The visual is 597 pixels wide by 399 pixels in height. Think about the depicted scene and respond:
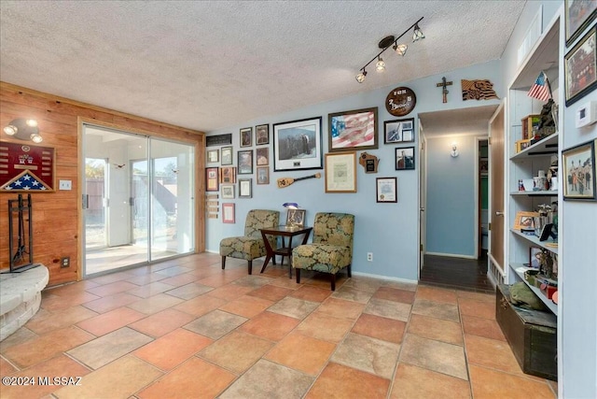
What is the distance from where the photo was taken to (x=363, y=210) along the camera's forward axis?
12.7ft

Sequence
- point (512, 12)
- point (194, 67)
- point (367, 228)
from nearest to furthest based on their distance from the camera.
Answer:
point (512, 12)
point (194, 67)
point (367, 228)

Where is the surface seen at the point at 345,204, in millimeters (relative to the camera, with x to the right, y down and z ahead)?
(690, 68, 4012)

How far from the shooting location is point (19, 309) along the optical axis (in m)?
2.47

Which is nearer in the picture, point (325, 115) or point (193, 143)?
point (325, 115)

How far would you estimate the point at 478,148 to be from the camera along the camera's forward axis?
4.84 metres

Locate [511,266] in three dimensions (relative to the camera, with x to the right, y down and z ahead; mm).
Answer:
(1999, 630, 2568)

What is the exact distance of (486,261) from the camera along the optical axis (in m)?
4.64

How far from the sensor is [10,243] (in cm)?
307

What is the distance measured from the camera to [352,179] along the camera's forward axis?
12.9ft

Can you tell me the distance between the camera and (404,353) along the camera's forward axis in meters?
2.02

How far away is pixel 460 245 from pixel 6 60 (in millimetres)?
6570

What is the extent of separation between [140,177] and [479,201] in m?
5.92

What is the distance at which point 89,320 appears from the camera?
8.41 feet

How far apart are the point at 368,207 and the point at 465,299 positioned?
154 cm

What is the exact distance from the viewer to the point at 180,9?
2.06m

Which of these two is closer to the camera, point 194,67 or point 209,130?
point 194,67

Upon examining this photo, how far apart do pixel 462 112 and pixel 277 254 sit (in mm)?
3137

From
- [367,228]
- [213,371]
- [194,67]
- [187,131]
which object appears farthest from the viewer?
[187,131]

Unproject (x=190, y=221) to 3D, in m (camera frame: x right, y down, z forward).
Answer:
(-2.16, 0.45, 5.48)

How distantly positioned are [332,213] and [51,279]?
375 centimetres

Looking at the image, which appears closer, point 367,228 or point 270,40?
point 270,40

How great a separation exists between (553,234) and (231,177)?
14.8 feet
